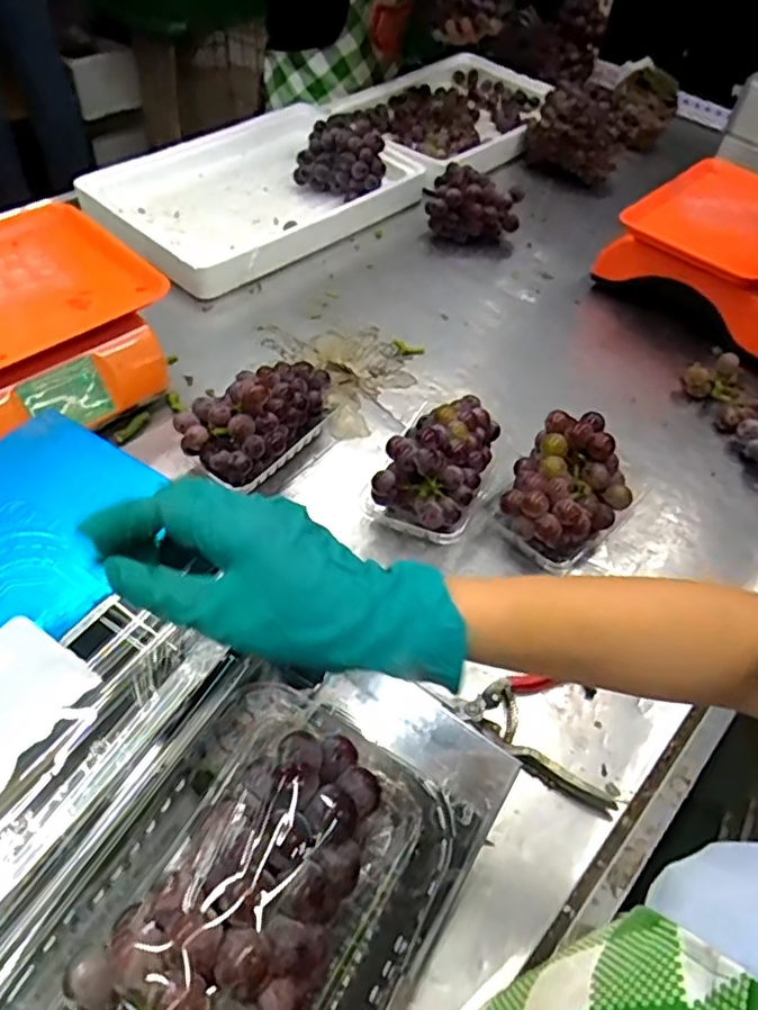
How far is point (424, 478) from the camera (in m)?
0.643
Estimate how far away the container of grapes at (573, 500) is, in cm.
66.4
